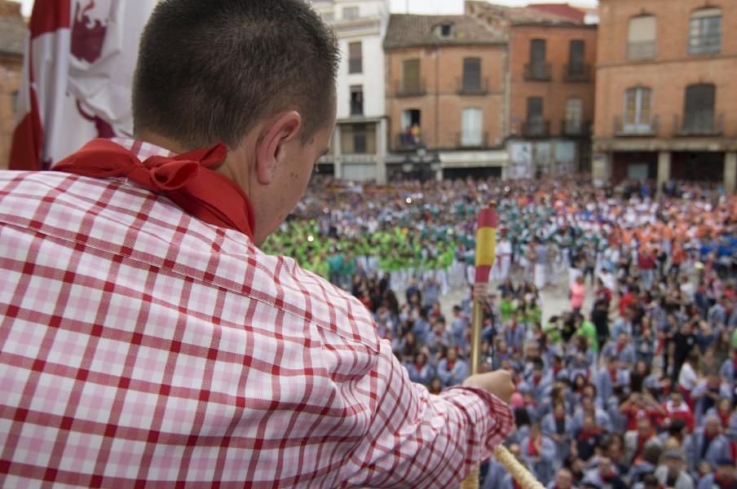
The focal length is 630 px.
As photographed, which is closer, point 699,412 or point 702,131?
point 699,412

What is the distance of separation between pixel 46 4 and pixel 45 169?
727mm

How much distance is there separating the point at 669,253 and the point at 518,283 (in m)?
4.33

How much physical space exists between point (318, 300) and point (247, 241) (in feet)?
0.52

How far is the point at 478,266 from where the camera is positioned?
2.11 metres

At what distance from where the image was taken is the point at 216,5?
1.16 m

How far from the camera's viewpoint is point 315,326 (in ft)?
3.44

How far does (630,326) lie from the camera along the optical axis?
10695 millimetres

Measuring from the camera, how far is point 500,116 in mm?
33750

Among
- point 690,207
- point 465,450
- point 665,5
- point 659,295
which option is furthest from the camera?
point 665,5

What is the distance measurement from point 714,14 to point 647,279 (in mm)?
18422

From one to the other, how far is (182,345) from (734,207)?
2358cm

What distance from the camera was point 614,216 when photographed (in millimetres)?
20500

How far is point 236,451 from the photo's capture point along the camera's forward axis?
3.02 feet

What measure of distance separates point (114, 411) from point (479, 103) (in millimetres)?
34374

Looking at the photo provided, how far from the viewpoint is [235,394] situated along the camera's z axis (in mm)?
908

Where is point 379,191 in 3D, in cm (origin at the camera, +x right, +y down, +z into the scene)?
(53, -251, 3033)

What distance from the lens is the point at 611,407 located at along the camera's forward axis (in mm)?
7930

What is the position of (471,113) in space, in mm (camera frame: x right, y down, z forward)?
(5499, -6977, 33812)

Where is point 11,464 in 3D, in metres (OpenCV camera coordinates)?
(-0.46, 0.28, 0.81)

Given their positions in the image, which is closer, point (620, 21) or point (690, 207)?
point (690, 207)

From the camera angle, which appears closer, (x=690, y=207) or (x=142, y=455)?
(x=142, y=455)

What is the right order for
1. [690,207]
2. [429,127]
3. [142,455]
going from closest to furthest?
[142,455] → [690,207] → [429,127]
